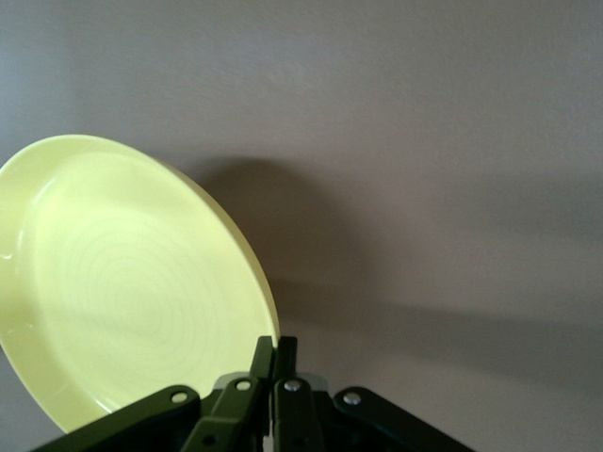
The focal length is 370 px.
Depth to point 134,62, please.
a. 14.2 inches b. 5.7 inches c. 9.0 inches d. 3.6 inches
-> c
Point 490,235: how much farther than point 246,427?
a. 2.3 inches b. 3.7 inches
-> b
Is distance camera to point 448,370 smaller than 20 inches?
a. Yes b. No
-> a
